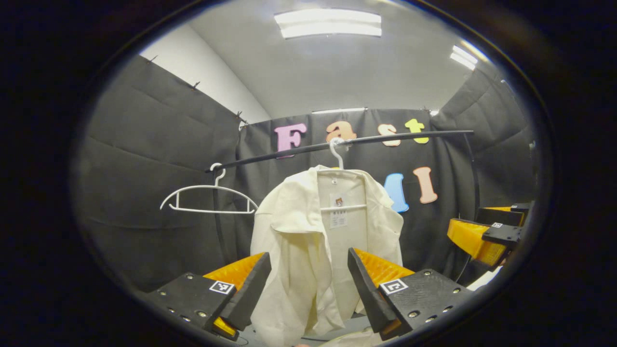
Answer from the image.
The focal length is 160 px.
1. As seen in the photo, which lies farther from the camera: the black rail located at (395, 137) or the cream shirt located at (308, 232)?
black rail
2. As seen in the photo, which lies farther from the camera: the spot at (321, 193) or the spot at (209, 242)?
spot at (209, 242)
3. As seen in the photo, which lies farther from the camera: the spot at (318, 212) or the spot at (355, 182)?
spot at (355, 182)
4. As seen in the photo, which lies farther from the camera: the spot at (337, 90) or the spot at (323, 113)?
spot at (337, 90)
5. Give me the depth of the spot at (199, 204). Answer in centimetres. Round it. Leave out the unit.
78
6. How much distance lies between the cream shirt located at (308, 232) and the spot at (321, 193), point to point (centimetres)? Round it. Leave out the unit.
13
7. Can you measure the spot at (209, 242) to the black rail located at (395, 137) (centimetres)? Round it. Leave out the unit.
113
